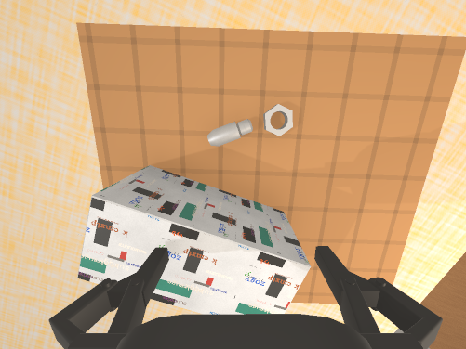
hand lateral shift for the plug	Left by 0.011 m.
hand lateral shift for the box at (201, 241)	Left by 0.027 m.
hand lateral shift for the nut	Right by 0.044 m.
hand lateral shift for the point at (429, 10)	Right by 0.164 m.
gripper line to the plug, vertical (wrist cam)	Up by 0.071 m.
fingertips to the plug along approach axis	0.087 m.
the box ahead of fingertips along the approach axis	0.006 m.
